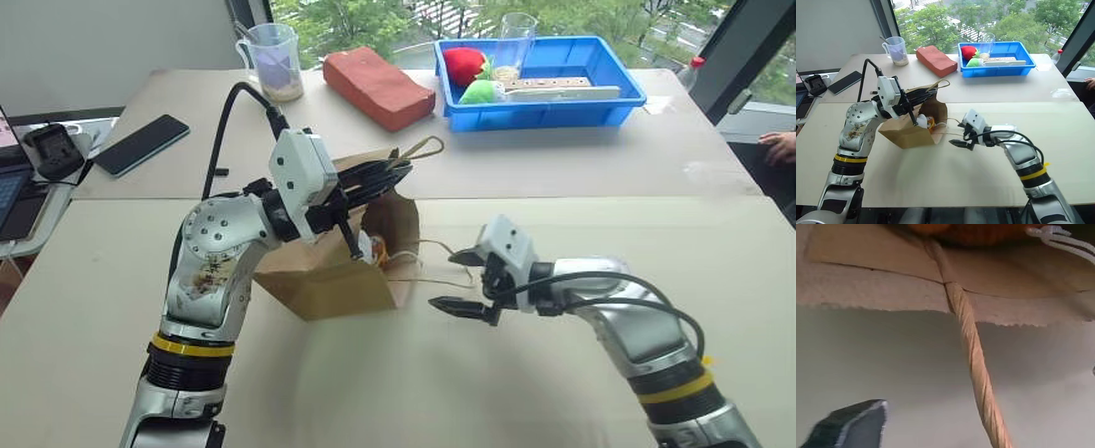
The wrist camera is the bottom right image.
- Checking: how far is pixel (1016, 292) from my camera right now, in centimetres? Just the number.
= 15.2
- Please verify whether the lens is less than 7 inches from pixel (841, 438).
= Yep.
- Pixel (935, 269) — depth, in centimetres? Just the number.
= 14.8
